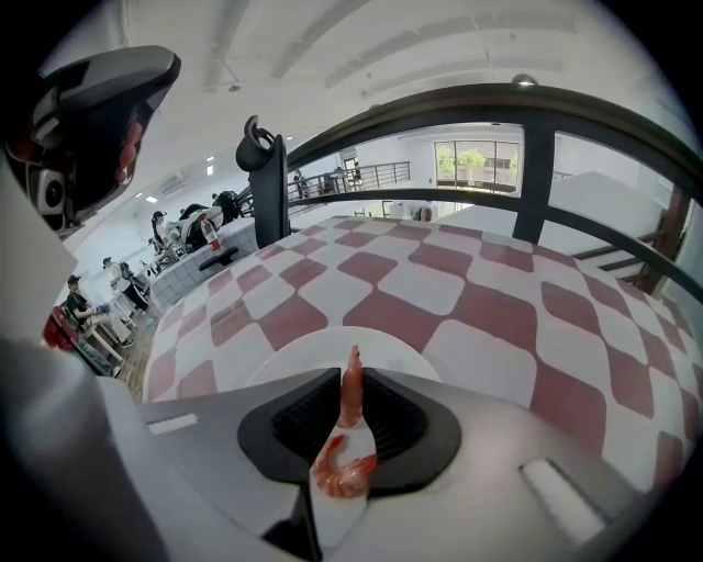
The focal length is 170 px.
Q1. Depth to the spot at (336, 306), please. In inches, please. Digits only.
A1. 7.3

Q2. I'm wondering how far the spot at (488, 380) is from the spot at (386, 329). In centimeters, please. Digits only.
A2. 9.2

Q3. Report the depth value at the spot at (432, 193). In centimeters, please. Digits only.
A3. 35.4

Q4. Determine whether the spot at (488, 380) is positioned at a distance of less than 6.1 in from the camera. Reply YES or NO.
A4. YES.

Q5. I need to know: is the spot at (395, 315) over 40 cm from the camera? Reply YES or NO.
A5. NO.

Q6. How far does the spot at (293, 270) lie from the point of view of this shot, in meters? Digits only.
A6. 0.277

